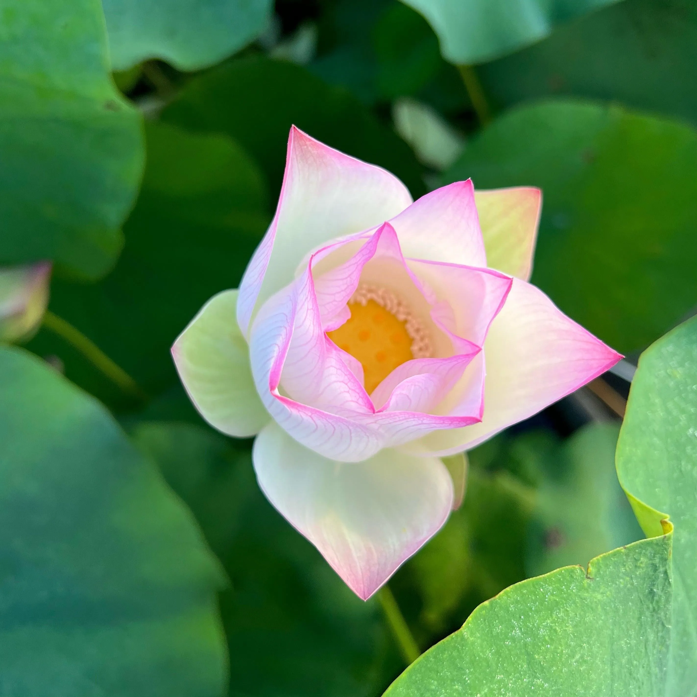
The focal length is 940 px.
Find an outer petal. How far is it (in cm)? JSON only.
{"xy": [525, 366], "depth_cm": 32.3}
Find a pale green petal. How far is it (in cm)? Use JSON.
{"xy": [219, 369], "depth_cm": 33.8}
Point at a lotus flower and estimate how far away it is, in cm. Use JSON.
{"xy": [378, 350], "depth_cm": 34.3}
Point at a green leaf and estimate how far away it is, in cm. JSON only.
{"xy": [561, 634], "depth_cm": 28.9}
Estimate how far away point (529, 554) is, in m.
0.44
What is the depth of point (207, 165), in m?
0.44
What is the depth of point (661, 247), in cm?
44.3
